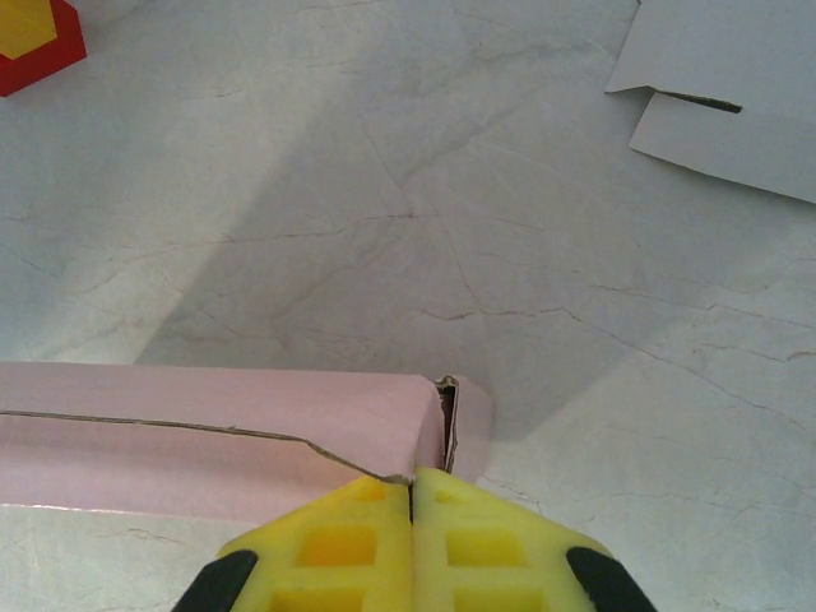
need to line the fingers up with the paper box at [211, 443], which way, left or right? Left, I think.
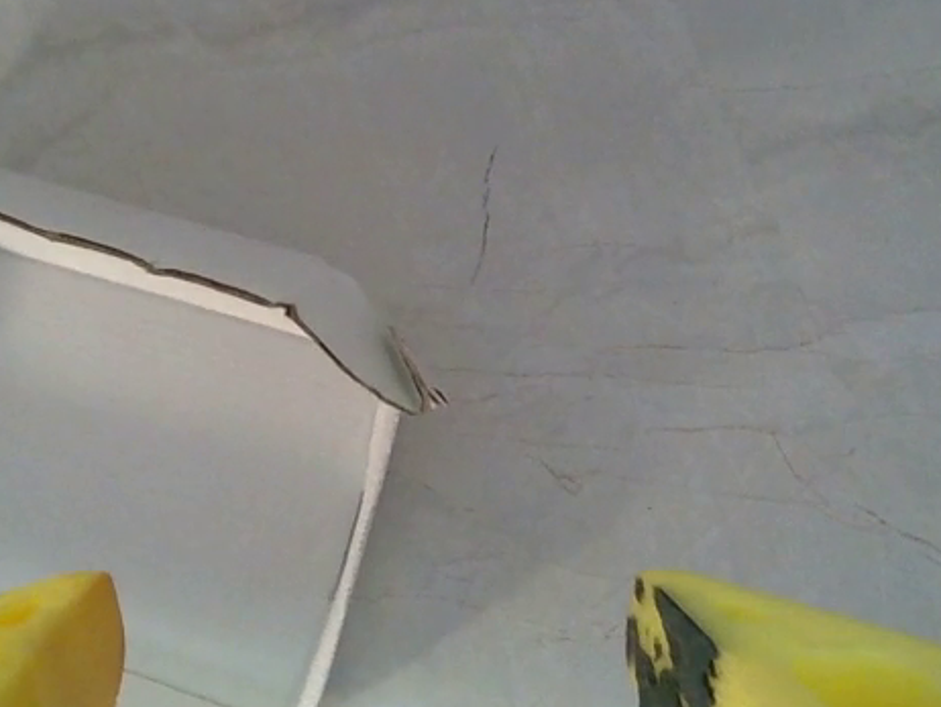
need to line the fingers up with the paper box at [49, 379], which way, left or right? Left, I think.
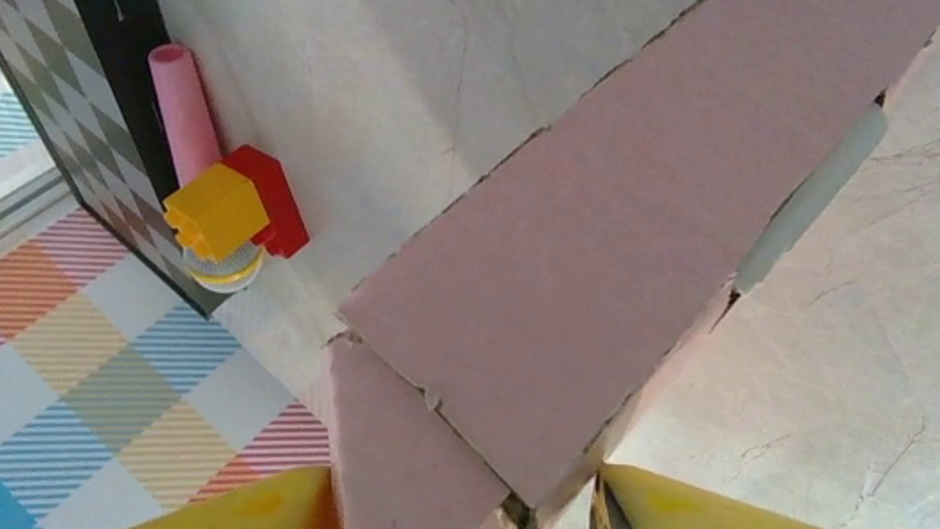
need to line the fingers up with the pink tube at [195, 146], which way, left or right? Left, I think.
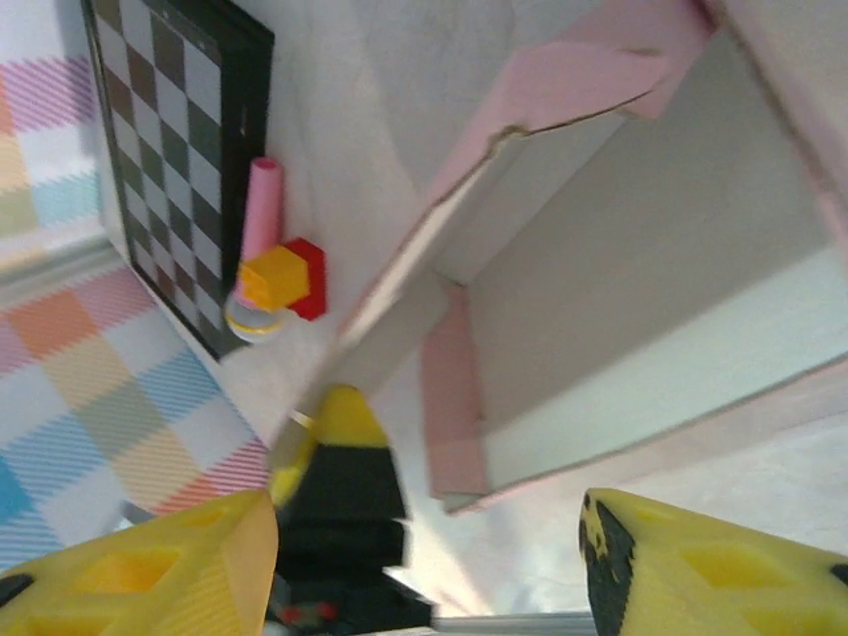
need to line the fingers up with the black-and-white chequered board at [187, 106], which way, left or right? Left, I think.
